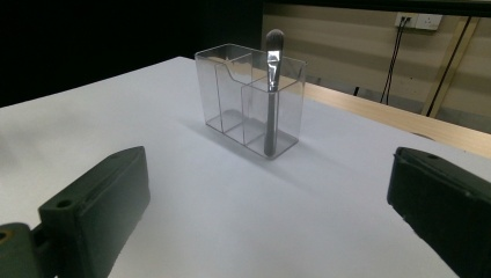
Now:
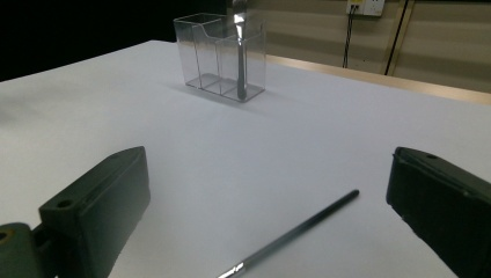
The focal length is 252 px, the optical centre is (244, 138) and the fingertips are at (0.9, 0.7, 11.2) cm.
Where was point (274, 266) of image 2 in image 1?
out of view
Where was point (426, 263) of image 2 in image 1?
out of view
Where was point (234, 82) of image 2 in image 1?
[261, 128]
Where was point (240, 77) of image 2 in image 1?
[269, 131]
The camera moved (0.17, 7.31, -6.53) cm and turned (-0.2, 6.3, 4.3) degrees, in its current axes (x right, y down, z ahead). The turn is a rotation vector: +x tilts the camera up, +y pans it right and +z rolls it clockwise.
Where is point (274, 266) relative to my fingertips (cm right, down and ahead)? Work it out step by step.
Same point in image 1: out of view, so can't triangulate
Depth by eye ≈ 16.5 cm
Right of the camera = (x - centre x) * depth / focal length = (274 - 244) * 16.5 / 252 = 2.0 cm
Down from the camera = (y - centre y) * depth / focal length = (266 - 138) * 16.5 / 252 = 8.4 cm
From the fingertips = (right, down, depth) - fingertips = (2.0, 8.4, 16.5) - (0.9, 0.7, 11.2) = (1.1, 7.7, 5.3) cm
Between the fingers? no
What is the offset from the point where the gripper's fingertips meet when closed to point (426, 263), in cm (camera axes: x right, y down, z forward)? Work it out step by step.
Same point in image 1: out of view, so can't triangulate
Depth by eye ≈ 16.2 cm
Right of the camera = (x - centre x) * depth / focal length = (426 - 244) * 16.2 / 252 = 11.7 cm
Down from the camera = (y - centre y) * depth / focal length = (263 - 138) * 16.2 / 252 = 8.0 cm
From the fingertips = (right, down, depth) - fingertips = (11.7, 8.0, 16.2) - (0.9, 0.7, 11.2) = (10.8, 7.3, 5.0) cm
Between the fingers? no
